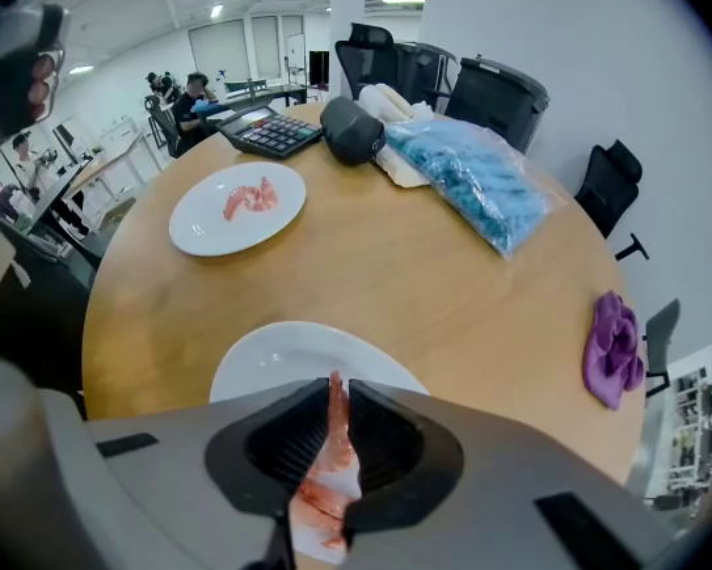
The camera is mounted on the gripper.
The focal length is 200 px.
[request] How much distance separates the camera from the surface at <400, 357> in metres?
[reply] 0.133
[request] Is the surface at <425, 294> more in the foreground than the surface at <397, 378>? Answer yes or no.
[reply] No.
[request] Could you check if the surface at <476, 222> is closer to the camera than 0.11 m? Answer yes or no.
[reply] No.
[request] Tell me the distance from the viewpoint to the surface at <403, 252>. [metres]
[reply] 0.179
